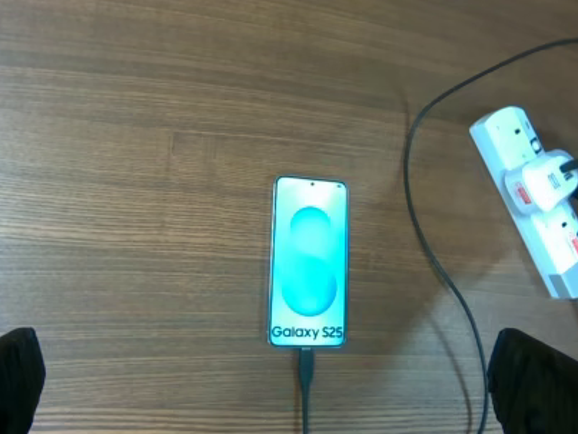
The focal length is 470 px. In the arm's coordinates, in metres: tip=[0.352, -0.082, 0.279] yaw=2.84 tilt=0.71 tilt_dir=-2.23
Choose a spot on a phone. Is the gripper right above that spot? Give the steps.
Phone: pixel (309, 231)
Going straight down, the gripper lands at: (163, 300)
Error right in the image: about 0.124 m
Error up in the image: about 0.060 m
Image right, in the arm's axes = (cos(yaw), sin(yaw)) = (cos(2.84), sin(2.84)) = (-0.955, 0.297)
Image up, in the arm's axes = (-sin(yaw), cos(yaw)) = (-0.297, -0.955)
Move = error right * image right + error up * image up = 0.124 * (-0.955, 0.297) + 0.060 * (-0.297, -0.955) = (-0.136, -0.020) m
Target = tip + move = (0.352, -0.082) + (-0.136, -0.020) = (0.216, -0.102) m
Length of the move = sqrt((-0.136)^2 + (-0.020)^2) = 0.137 m
Lined up (within 0.02 m)? 0.137 >= 0.02, so no
